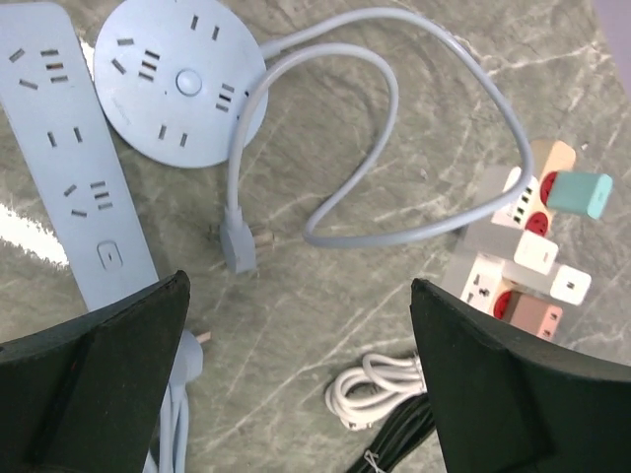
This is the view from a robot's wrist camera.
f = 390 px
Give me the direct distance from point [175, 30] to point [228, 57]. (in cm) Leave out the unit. 3.3
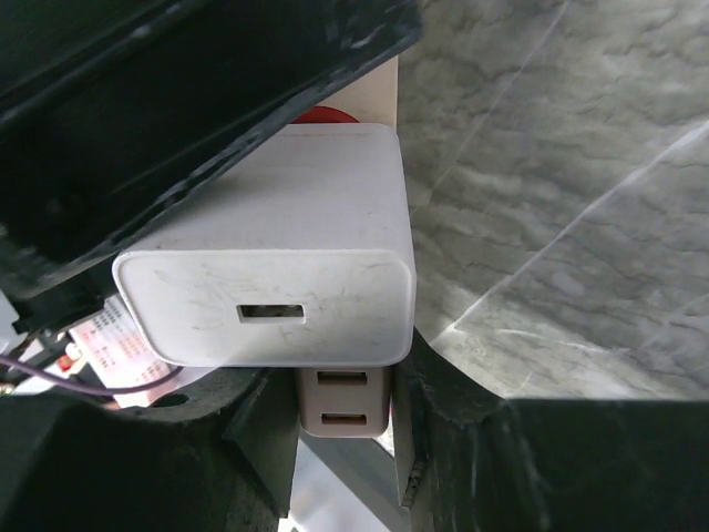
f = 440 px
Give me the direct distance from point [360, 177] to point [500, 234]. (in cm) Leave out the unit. 6.7
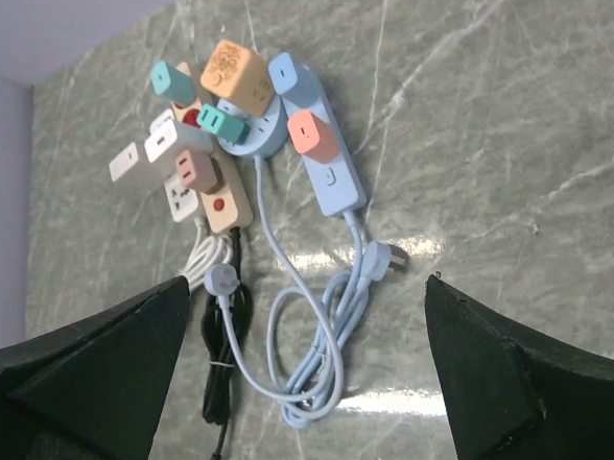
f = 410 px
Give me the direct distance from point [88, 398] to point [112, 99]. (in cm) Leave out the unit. 71.0
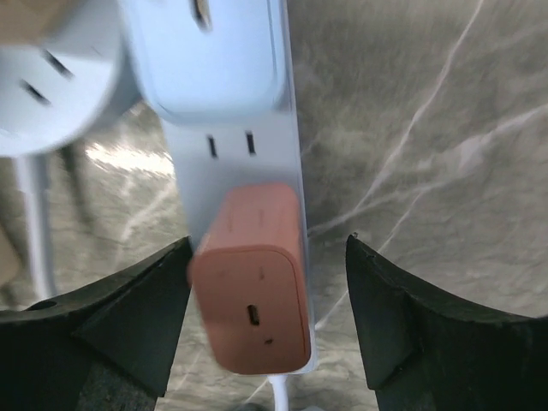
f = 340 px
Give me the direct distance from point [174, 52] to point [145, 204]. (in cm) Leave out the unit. 10.4
